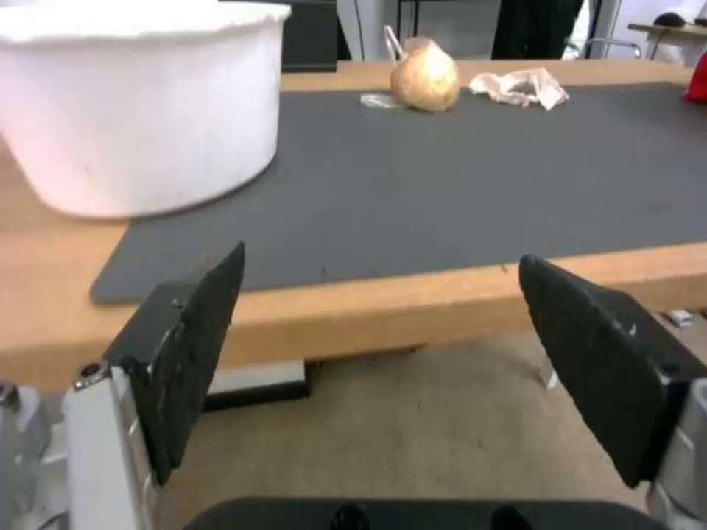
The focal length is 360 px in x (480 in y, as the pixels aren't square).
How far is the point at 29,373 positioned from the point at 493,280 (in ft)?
0.763

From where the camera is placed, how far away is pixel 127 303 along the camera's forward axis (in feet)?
0.586

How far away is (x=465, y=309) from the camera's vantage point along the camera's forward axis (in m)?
0.189

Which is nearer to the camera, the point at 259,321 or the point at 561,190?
the point at 259,321

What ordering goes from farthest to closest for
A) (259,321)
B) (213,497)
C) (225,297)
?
1. (213,497)
2. (259,321)
3. (225,297)

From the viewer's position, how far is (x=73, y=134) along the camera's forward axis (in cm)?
20.1

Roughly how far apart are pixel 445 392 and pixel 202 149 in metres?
1.004

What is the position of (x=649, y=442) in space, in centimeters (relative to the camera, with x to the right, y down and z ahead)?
(6.1, 2.8, 7.3)

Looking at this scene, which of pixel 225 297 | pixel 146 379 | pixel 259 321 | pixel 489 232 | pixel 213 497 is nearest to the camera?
pixel 146 379

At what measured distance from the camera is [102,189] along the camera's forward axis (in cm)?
21.9

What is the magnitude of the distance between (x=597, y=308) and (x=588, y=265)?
0.147m

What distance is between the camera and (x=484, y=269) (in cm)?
20.6

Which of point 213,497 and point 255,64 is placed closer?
point 255,64

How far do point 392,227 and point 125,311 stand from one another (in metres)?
0.154

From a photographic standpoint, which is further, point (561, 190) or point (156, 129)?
point (561, 190)

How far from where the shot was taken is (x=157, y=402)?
76 millimetres

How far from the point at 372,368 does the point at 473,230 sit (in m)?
0.968

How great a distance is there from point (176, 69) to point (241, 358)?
0.422ft

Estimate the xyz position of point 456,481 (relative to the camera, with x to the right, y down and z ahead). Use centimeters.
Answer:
(25.9, 40.7, 89.4)

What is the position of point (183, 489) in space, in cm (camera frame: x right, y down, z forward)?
(-42.0, 41.5, 87.3)

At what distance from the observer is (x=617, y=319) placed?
0.271 ft

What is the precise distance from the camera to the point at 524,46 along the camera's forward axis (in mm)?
1845

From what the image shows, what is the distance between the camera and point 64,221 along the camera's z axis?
0.234 m
